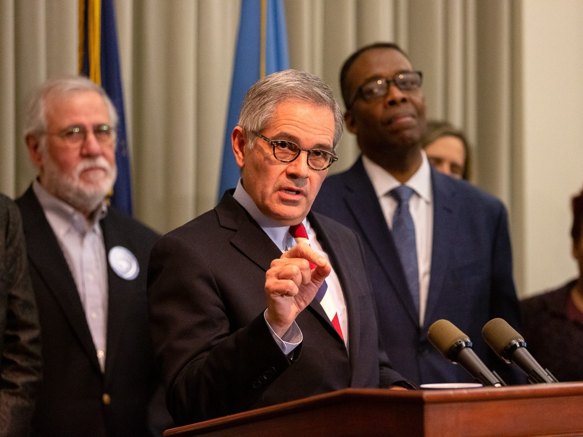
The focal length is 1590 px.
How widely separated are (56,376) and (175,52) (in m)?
3.04

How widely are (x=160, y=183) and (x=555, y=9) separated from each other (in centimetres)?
414

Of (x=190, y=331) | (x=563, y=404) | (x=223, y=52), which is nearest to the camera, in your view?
(x=563, y=404)

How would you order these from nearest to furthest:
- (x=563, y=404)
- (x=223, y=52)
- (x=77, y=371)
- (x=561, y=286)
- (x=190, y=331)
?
(x=563, y=404) < (x=190, y=331) < (x=77, y=371) < (x=561, y=286) < (x=223, y=52)

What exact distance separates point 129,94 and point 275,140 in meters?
4.51

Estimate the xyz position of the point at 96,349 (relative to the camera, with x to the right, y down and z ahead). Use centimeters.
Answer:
(-76, 51, 623)

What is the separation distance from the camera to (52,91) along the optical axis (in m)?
7.06

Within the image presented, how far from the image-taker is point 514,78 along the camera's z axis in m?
11.2

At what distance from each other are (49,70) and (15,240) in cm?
255

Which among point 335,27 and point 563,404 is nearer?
point 563,404

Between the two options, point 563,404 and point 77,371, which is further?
point 77,371

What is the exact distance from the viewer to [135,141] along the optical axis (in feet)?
28.7

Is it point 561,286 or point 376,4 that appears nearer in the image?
point 561,286

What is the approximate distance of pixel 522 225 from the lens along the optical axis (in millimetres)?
11003

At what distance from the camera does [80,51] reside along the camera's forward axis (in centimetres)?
789

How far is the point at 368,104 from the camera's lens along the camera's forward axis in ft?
22.8

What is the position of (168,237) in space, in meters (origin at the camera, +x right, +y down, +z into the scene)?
(-0.32, 0.05, 4.15)

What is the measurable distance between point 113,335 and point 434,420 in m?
3.85

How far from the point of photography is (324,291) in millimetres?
4403

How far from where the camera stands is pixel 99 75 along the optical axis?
779cm

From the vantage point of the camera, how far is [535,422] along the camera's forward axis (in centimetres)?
285

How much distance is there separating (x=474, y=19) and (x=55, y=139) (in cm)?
476

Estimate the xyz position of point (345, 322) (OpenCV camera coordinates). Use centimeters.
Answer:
(15, 29, 445)
